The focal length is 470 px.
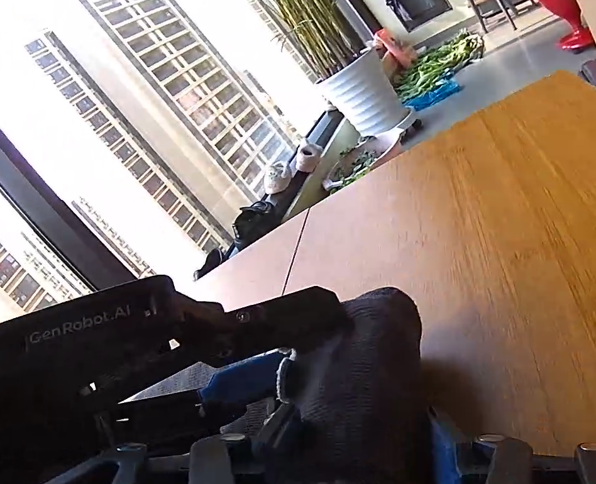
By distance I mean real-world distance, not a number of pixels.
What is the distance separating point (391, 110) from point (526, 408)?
1.945m

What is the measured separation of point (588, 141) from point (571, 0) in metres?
1.831

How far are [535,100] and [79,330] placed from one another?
1.128 ft

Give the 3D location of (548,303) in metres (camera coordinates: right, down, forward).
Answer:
(0.100, 0.023, 0.168)

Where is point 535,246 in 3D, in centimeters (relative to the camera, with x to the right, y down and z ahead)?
(11.0, 0.0, 20.0)

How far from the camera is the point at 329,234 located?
1.225 feet

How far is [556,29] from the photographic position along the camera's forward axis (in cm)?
199.3

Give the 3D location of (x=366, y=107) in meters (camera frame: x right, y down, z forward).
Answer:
(0.278, -0.575, 1.932)

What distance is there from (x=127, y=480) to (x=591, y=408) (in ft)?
0.439

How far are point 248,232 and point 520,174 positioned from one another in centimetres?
122.6

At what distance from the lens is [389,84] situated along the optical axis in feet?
6.430

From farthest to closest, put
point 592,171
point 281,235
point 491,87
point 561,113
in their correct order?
point 491,87 > point 281,235 > point 561,113 > point 592,171

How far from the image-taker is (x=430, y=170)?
341 millimetres

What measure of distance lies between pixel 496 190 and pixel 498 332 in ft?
0.376

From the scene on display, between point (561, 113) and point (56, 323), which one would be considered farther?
point (561, 113)

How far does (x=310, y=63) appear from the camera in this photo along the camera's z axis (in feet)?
6.583

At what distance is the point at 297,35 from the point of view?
6.335 ft

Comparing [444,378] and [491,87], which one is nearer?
[444,378]

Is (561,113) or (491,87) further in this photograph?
(491,87)

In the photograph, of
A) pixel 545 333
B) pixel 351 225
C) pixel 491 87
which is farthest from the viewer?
pixel 491 87

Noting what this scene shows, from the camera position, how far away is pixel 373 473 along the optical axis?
110 millimetres

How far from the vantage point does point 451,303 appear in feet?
0.691

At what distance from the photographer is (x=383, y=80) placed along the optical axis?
1931mm
